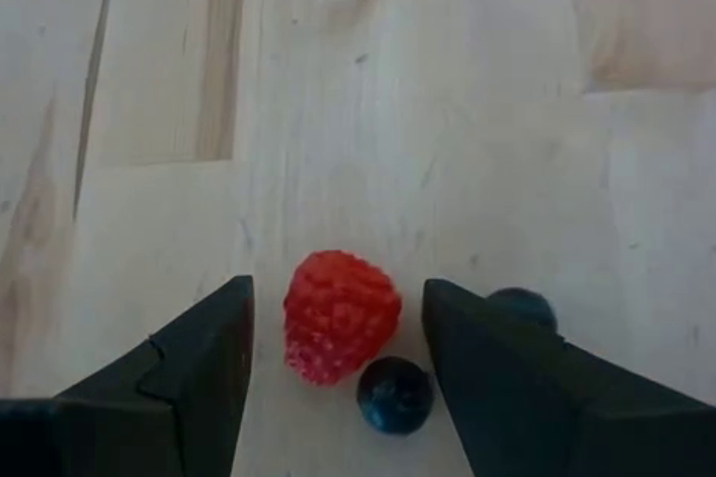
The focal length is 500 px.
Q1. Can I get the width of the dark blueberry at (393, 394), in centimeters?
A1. Close to 1.5 cm.

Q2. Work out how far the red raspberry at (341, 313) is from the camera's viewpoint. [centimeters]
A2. The depth is 9.7 cm.

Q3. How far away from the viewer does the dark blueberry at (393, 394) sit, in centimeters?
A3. The camera is 9.8 cm from the dark blueberry at (393, 394).

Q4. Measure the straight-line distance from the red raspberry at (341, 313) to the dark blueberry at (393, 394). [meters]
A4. About 0.020 m.

